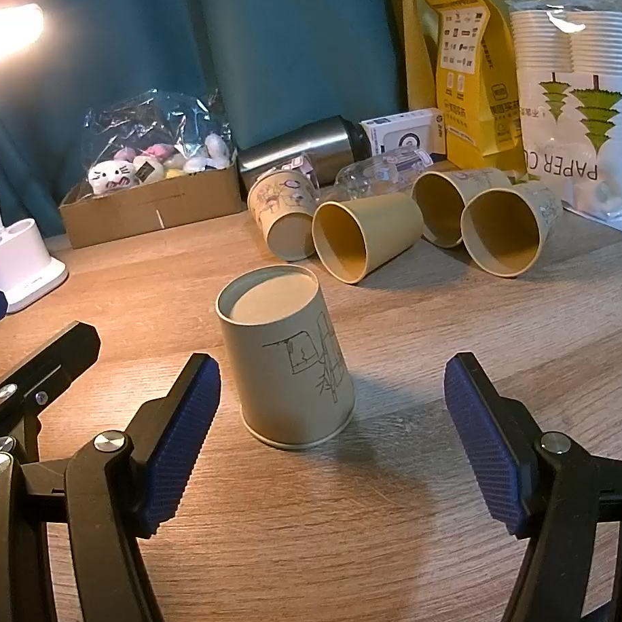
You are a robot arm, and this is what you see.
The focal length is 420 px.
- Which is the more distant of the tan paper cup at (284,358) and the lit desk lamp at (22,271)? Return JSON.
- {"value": "lit desk lamp"}
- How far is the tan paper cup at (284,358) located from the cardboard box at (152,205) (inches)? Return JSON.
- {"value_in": 16.0}
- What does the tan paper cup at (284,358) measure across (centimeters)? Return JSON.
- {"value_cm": 5.7}
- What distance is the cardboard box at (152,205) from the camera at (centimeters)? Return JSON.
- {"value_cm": 52.2}
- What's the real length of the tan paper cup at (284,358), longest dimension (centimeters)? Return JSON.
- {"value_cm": 10.5}
